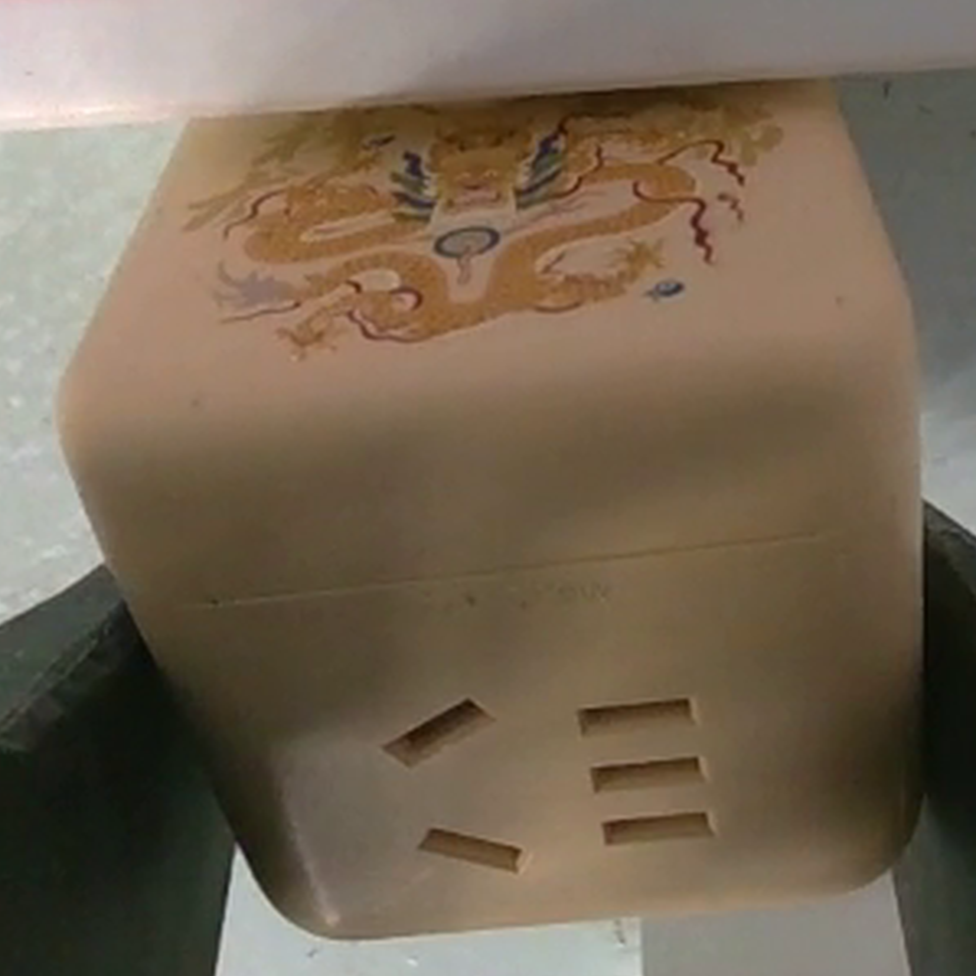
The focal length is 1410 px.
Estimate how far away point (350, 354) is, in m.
0.087
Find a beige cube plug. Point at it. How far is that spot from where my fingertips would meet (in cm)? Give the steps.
Where the fingertips would meet: at (553, 508), depth ≈ 14.9 cm
Beige cube plug: at (484, 399), depth ≈ 8.5 cm
Forward = object depth − fingertip depth = 8.5 − 14.9 = -6.4 cm
Right of the fingertips ≈ -0.4 cm
Down from the fingertips ≈ -1.4 cm
Total distance = √(forward² + right² + down²) = √((-6.4)² + (-0.4)² + (-1.4)²) = 6.6 cm
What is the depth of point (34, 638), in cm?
10.1
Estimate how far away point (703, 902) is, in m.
0.114
